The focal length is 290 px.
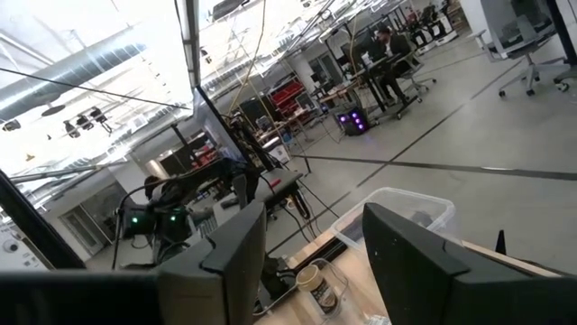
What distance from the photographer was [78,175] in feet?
14.810

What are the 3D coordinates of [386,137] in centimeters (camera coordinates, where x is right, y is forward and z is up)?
(143.2, 430.1, 38.5)

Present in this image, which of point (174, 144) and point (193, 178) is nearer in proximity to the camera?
point (193, 178)

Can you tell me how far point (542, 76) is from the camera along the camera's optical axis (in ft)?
10.522

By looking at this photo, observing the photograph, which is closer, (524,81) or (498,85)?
(524,81)

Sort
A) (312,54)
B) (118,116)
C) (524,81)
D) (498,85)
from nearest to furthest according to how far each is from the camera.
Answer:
(524,81) < (498,85) < (118,116) < (312,54)

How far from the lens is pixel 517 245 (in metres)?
1.627

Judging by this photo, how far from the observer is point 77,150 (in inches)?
170.41

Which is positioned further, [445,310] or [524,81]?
[524,81]

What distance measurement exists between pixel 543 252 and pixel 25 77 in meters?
4.603

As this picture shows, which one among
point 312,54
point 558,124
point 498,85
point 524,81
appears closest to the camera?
point 558,124

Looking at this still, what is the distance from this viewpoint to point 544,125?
247.6cm

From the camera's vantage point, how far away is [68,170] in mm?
4347

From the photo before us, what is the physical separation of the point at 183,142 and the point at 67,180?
1816mm

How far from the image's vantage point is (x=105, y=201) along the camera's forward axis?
185.53 inches

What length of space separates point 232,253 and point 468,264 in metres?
0.052

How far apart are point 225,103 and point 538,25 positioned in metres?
4.105

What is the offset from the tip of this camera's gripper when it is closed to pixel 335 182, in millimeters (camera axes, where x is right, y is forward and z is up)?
(608, 3753, -229)

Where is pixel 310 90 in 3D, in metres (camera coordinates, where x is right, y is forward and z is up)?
(0.385, 5.195, 1.295)

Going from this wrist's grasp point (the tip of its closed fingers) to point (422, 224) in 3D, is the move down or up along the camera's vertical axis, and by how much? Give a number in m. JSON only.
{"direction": "down", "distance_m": 0.125}

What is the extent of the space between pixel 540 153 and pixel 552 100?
98.2 cm

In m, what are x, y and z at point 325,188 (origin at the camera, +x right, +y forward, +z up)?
(0.490, 3.878, -0.320)

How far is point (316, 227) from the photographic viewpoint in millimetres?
3089

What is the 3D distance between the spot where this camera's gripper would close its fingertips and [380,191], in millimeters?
687

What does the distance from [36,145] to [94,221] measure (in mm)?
1392

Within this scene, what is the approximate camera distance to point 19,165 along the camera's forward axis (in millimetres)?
3911

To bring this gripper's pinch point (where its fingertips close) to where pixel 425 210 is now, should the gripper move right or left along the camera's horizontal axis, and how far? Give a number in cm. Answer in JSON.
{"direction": "right", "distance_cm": 29.2}
